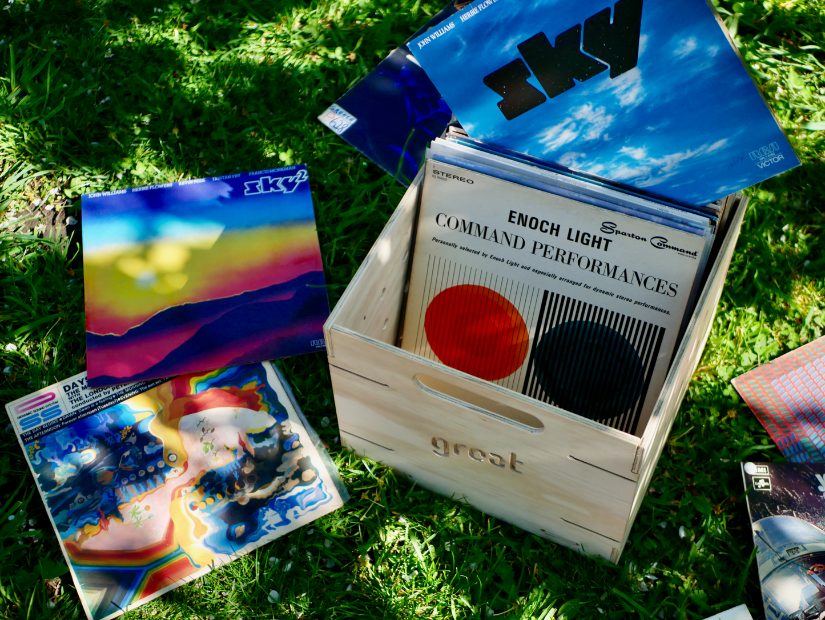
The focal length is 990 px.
**What depth does the camera see the crate handle cutout at? No need to be exact.**
98 centimetres

**Would you say the wooden crate lies more than 200 centimetres from where the camera is?**
no

**Camera-to-point column 780, row 243 range? No need to be exact.**
118 centimetres

**How far is the crate handle cutout at column 480, row 404 from the wooden crate at column 496, row 419? No need to be exact.**
12 centimetres

